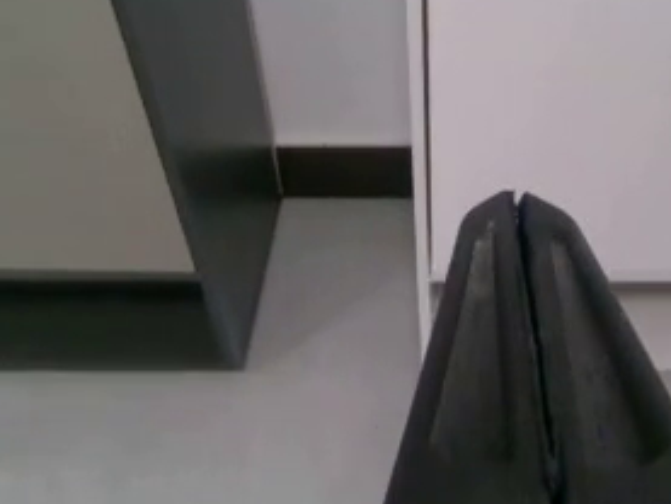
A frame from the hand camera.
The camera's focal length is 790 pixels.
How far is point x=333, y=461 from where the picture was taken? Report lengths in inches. approx. 31.5 inches
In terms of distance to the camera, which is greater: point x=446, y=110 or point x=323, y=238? point x=323, y=238
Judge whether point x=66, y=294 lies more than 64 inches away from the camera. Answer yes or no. no
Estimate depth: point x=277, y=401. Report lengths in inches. approx. 33.5 inches
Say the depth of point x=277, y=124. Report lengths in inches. approx. 39.3 inches
